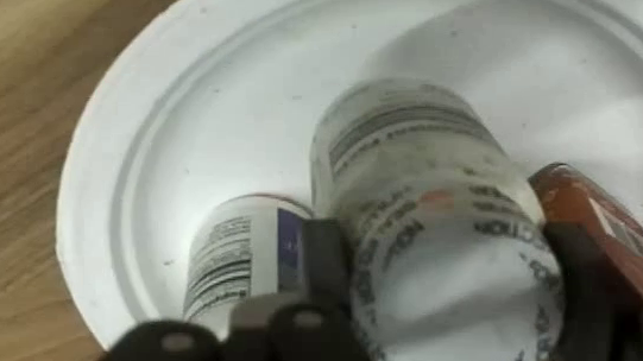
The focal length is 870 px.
### Going by depth from the camera, is pixel (77, 209) the nearer one relative to pixel (320, 240)?
No

### Is it the case that pixel (353, 0) lies farther from the camera than pixel (101, 318)?
No

### Assess if pixel (549, 287) is at a larger distance from the camera than pixel (558, 206).
No

### Estimate the real-world distance between pixel (558, 206) and pixel (353, 0).
86 millimetres

